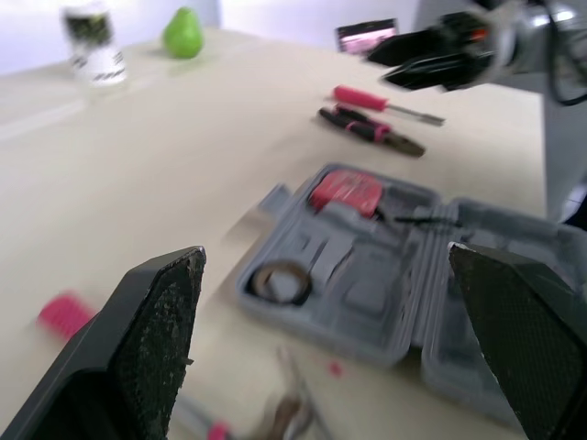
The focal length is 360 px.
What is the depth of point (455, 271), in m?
0.103
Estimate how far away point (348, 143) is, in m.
0.468
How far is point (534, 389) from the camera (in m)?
0.068
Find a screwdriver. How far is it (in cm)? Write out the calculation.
Pixel: (347, 95)
Edge pixels: (333, 91), (442, 124)
Apparent span = √((442 - 333)² + (124 - 91)²) = 114 px
True span ≈ 17.5 cm
Depth = focal length × true span / apparent span = 360 × 17.5 / 114 = 55.3 cm
